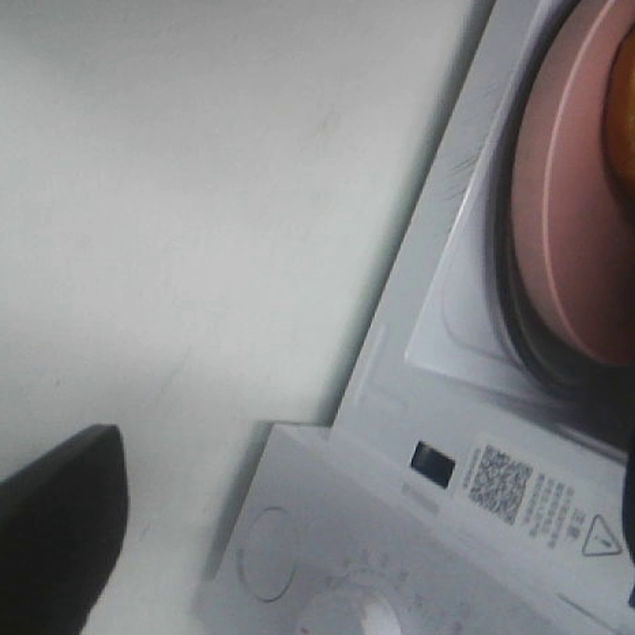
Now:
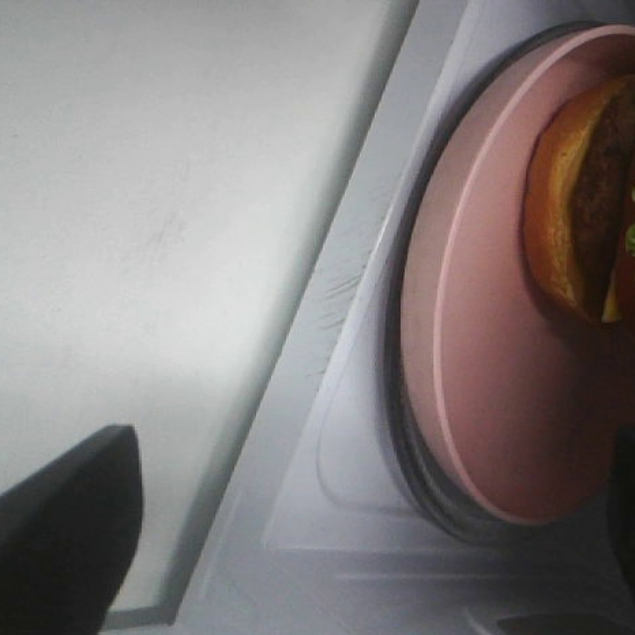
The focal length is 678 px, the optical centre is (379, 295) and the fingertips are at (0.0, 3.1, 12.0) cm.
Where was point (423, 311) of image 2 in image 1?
[534, 172]
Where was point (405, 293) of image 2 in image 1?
[517, 162]
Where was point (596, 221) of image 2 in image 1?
out of view
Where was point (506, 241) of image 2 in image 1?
[591, 137]
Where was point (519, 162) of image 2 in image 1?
[604, 69]
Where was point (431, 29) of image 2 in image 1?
out of view
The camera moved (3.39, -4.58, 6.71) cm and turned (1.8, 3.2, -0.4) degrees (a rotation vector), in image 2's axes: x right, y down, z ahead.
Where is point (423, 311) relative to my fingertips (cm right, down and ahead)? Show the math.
Same point in image 1: (534, 172)
Lens distortion: small
Corrected for the turn = (534, 172) rotated by (-1.8, -3.2, 0.4) degrees = (495, 196)
Shift in y = 196 - 311 = -115 px
Pixels from centre = 196 - 295 = -99 px
Depth = (focal length · move down - pixels from centre · move ahead) / shift = (678 · (-4.58) - (-99) · 6.71) / (-115) = (-3105.24 - (-664.29)) / (-115) = -2440.95 / (-115) = 21.2 cm
Right of the camera = (x - centre x) · depth / focal length = (423 - 379) · 21.2 / 678 = 1.4 cm
Down from the camera = (y - centre y) · depth / focal length = (311 - 295) · 21.2 / 678 = 0.5 cm
From the fingertips = (right, down, depth) - fingertips = (1.4, 0.5, 21.2) - (0.0, 3.1, 12.0) = (1.4, -2.6, 9.2) cm
Would the fingertips close on that exact spot? no
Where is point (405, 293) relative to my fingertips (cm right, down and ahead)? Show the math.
Same point in image 1: (517, 162)
Lens distortion: small
Corrected for the turn = (517, 162) rotated by (-1.8, -3.2, 0.4) degrees = (478, 186)
Shift in y = 186 - 293 = -107 px
Pixels from centre = 186 - 295 = -109 px
Depth = (focal length · move down - pixels from centre · move ahead) / shift = (678 · (-4.58) - (-109) · 6.71) / (-107) = (-3105.24 - (-731.39)) / (-107) = -2373.85 / (-107) = 22.2 cm
Right of the camera = (x - centre x) · depth / focal length = (405 - 379) · 22.2 / 678 = 0.9 cm
Down from the camera = (y - centre y) · depth / focal length = (293 - 295) · 22.2 / 678 = -0.1 cm
From the fingertips = (right, down, depth) - fingertips = (0.9, -0.1, 22.2) - (0.0, 3.1, 12.0) = (0.9, -3.2, 10.2) cm
Would the fingertips close on that exact spot? no
